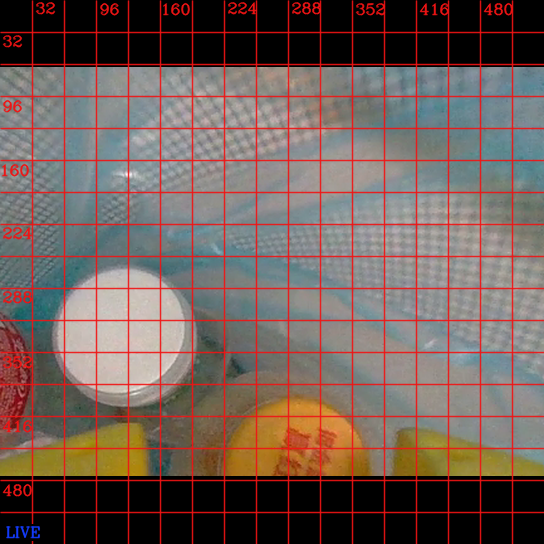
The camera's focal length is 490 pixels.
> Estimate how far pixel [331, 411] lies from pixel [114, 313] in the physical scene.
7.1 centimeters
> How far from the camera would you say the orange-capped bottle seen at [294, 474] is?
9.4 centimeters
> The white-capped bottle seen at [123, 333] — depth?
13.6 centimeters
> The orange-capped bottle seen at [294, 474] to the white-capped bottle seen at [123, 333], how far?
6.6 centimeters
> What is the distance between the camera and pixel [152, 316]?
13.8 centimeters
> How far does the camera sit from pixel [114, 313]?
13.8 centimeters
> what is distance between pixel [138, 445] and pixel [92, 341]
5.7 centimeters
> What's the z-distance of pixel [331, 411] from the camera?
9.8 centimeters
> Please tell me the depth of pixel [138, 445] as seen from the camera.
8.7 centimeters
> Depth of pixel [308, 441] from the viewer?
9.6 centimeters
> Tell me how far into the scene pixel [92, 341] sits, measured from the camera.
13.6 centimeters
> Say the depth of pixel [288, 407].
9.7 centimeters
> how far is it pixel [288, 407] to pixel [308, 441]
0.8 centimeters
